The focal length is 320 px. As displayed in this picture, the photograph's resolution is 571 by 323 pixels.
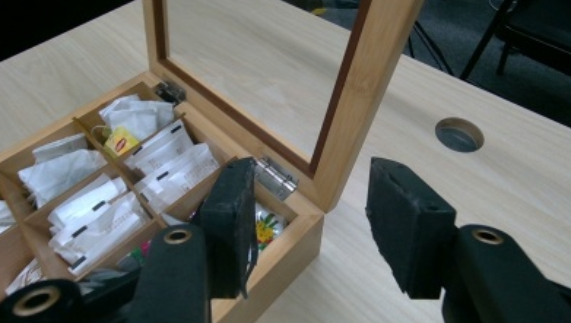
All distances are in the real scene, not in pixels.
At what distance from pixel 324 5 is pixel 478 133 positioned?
0.266 metres

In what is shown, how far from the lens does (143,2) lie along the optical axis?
0.880 ft

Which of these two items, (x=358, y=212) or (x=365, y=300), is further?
(x=358, y=212)

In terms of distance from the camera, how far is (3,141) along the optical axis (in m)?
0.365

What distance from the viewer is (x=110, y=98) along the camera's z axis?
0.289 m

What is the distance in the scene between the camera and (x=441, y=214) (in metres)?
0.067

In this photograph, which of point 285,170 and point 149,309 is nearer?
point 149,309

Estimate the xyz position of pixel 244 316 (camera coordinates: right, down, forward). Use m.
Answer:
(-0.028, 0.105, 0.214)

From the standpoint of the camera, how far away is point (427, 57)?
4.555ft

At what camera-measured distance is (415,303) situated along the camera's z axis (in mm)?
247

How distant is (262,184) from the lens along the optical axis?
233 mm

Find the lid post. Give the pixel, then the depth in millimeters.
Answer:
(362,79), 156 millimeters

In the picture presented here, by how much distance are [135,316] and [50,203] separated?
22.8 cm

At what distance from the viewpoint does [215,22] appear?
23.2 cm

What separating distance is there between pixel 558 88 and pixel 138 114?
154.1 cm

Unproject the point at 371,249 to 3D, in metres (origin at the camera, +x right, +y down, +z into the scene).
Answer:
(0.074, 0.075, 0.273)

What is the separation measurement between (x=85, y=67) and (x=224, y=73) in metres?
0.309

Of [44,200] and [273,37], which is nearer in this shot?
[273,37]
